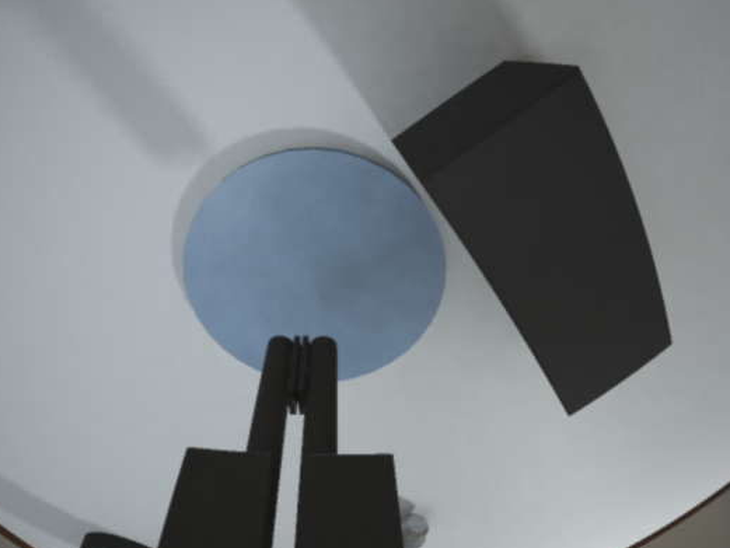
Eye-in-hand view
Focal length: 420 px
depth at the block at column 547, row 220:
9.0 cm
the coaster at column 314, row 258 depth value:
13.7 cm
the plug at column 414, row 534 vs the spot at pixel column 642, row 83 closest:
the spot at pixel column 642, row 83
